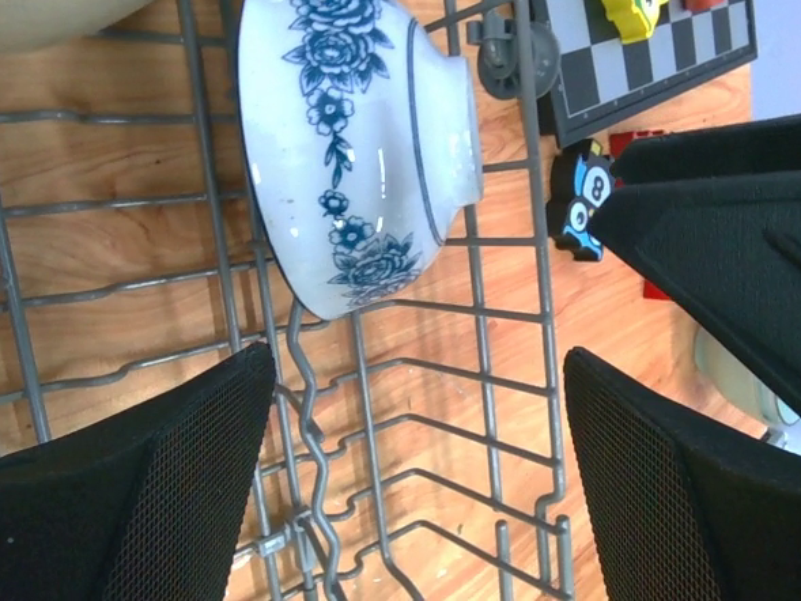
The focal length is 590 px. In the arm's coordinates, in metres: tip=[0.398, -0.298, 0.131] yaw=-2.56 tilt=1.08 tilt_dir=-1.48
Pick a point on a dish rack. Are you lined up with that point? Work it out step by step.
Dish rack: at (298, 547)
Where the gripper would land if lowered vertically: (235, 328)
Error right in the picture: about 0.030 m
Error up in the picture: about -0.095 m
Picture right, in the arm's axes = (cos(yaw), sin(yaw)) = (cos(-2.56), sin(-2.56)) = (-0.836, -0.549)
Picture up, in the arm's axes = (-sin(yaw), cos(yaw)) = (0.549, -0.836)
Move = error right * picture right + error up * picture up = 0.030 * (-0.836, -0.549) + (-0.095) * (0.549, -0.836) = (-0.077, 0.063) m
New position = tip + move = (0.398, -0.298) + (-0.077, 0.063) = (0.321, -0.235) m
Distance to move = sqrt((-0.077)^2 + 0.063^2) = 0.099 m
Lined up (within 0.02 m)? 0.099 >= 0.02, so no
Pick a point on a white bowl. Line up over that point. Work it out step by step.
White bowl: at (358, 101)
Where the gripper would land if lowered vertically: (235, 328)
Error right in the picture: about -0.010 m (measured in the arm's xy plane; from this camera angle, the point appears right of the landing spot)
Error up in the picture: about 0.064 m
Picture right, in the arm's axes = (cos(yaw), sin(yaw)) = (cos(-2.56), sin(-2.56)) = (-0.836, -0.549)
Picture up, in the arm's axes = (-sin(yaw), cos(yaw)) = (0.549, -0.836)
Move = error right * picture right + error up * picture up = -0.010 * (-0.836, -0.549) + 0.064 * (0.549, -0.836) = (0.043, -0.048) m
New position = tip + move = (0.398, -0.298) + (0.043, -0.048) = (0.441, -0.346) m
Distance to move = sqrt(0.043^2 + (-0.048)^2) = 0.064 m
Lined up already (within 0.02 m)? 0.064 >= 0.02, so no
